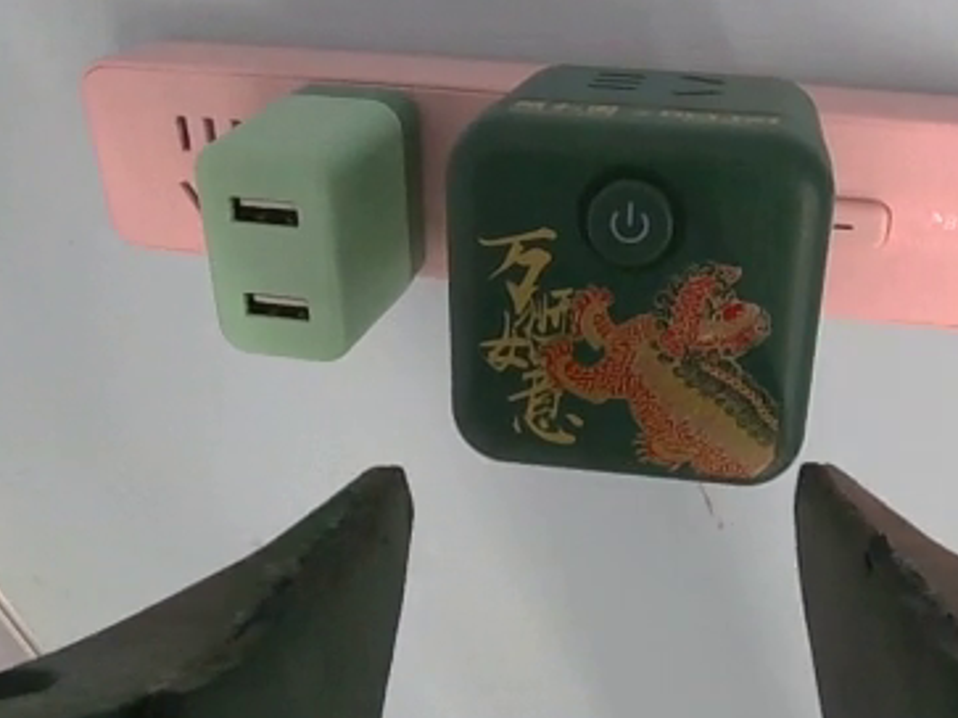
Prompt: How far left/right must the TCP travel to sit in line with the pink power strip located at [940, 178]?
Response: Right: 6.9 centimetres

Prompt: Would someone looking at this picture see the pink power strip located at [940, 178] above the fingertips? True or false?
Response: True

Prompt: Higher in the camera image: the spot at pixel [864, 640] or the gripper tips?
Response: The gripper tips

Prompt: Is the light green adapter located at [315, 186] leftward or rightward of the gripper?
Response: Left

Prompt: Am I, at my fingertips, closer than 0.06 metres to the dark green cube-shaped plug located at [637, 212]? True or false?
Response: True

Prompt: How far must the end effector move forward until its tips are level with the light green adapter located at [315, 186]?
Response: 6.1 centimetres

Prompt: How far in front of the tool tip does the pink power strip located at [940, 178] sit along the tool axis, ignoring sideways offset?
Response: 8.2 centimetres

